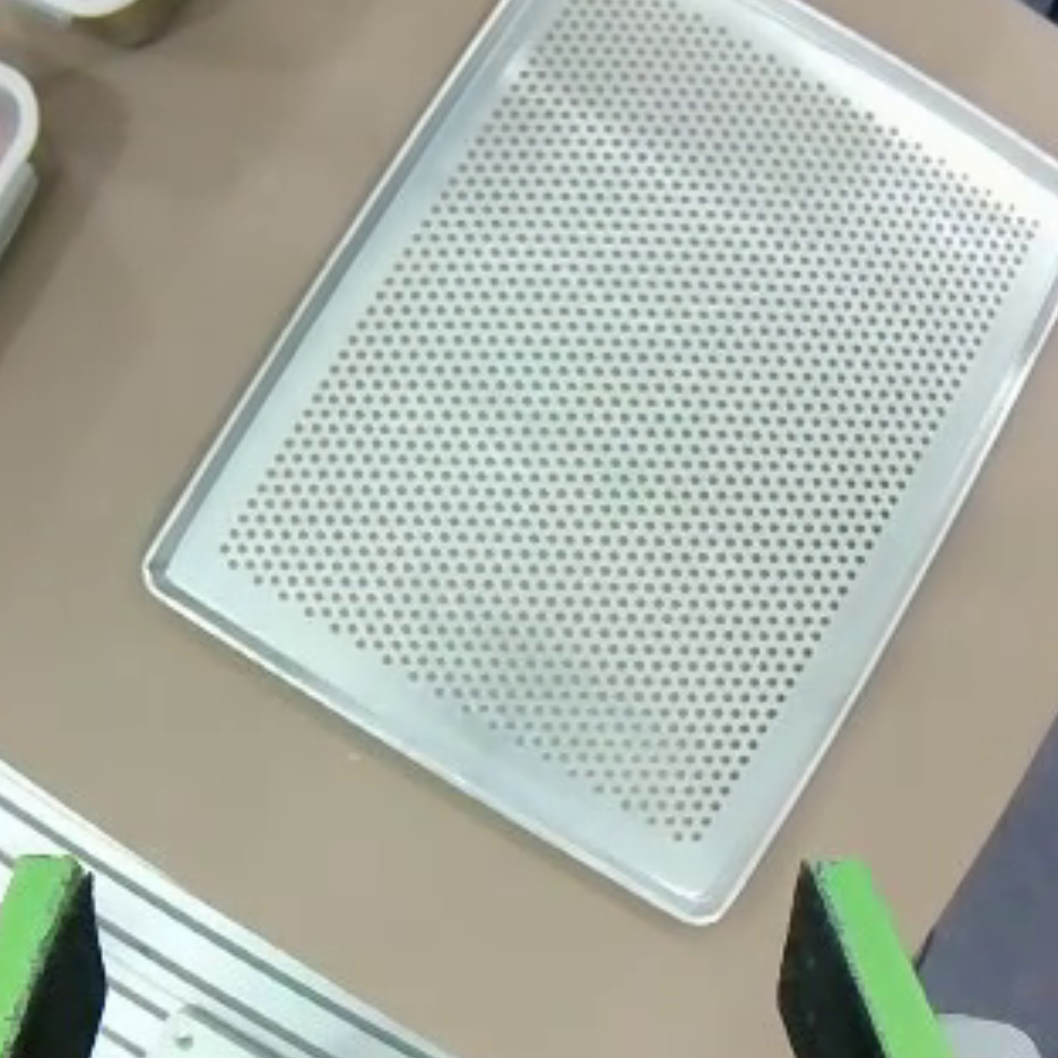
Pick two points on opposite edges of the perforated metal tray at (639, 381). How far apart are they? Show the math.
Real span ≈ 31.0 cm
Opposite edges: (353, 226), (923, 575)
Span in the image = √((923 − 353)² + (575 − 226)²) = 668 px
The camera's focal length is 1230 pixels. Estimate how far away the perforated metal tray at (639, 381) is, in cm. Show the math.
Distance from the camera = focal length × real span ÷ span in the image = 1230 × 31.0 ÷ 668 = 57.1 cm
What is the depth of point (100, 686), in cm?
55.9
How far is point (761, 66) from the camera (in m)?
0.559
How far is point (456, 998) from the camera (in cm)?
54.0
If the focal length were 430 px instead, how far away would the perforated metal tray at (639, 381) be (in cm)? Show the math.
Distance from the camera = focal length × real span ÷ span in the image = 430 × 31.0 ÷ 668 = 20.0 cm
